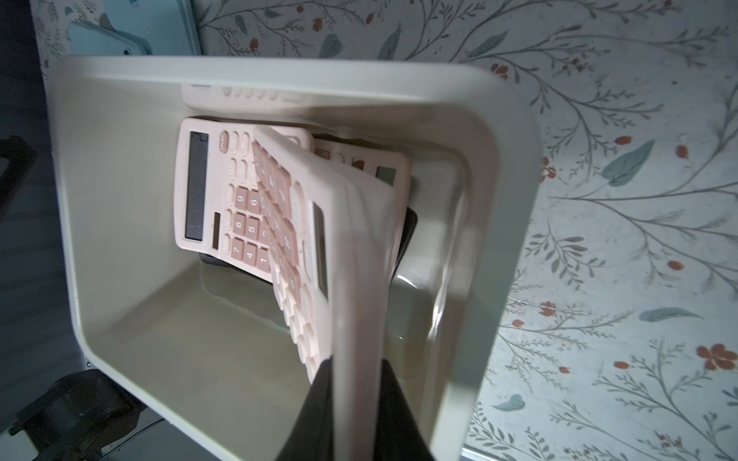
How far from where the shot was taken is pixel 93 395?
31.4cm

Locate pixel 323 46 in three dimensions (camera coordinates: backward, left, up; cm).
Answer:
(-24.7, 3.2, 16.0)

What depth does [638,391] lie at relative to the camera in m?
0.196

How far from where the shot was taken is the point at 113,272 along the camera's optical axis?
22.3 cm

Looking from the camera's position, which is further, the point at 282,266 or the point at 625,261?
the point at 625,261

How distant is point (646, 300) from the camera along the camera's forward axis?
7.31 inches

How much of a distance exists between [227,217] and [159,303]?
4.90 inches

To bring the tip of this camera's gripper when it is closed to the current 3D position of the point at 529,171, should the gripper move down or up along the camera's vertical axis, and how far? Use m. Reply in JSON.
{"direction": "up", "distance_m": 0.067}

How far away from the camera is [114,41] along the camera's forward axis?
0.306 m

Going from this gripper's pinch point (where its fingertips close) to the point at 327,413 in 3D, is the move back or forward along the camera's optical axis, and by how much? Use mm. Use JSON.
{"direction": "back", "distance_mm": 29}

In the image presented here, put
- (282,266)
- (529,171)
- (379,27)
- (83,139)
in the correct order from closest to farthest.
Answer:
(529,171)
(282,266)
(83,139)
(379,27)

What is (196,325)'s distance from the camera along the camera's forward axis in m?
0.256

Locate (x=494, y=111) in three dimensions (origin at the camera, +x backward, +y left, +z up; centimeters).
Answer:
(-8.1, -4.3, 3.4)

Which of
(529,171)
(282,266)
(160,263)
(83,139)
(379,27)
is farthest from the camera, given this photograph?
(160,263)

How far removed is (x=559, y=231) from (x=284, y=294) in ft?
0.684

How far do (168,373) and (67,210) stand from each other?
137 mm

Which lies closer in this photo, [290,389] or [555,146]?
[555,146]

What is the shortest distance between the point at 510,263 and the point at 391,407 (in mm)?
58

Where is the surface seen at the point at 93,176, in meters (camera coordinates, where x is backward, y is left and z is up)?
(-0.192, 0.197, 0.034)

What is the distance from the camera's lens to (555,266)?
0.204 meters

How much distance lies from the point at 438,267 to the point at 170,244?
0.873 ft

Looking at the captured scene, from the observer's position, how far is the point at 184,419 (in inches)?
7.22

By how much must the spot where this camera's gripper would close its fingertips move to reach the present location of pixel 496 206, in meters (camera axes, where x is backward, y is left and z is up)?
(0.008, -0.046, 0.057)

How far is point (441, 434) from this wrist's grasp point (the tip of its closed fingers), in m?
0.048

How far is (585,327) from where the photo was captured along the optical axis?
20.2cm

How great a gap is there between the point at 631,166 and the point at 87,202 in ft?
1.289

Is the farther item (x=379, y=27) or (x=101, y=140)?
(x=379, y=27)
